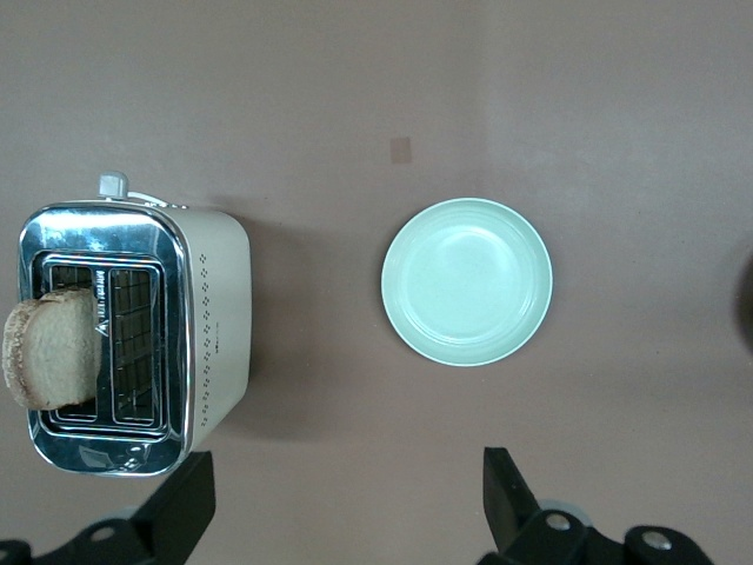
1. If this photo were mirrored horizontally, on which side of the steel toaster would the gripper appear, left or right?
left
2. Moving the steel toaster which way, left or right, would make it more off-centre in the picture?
left
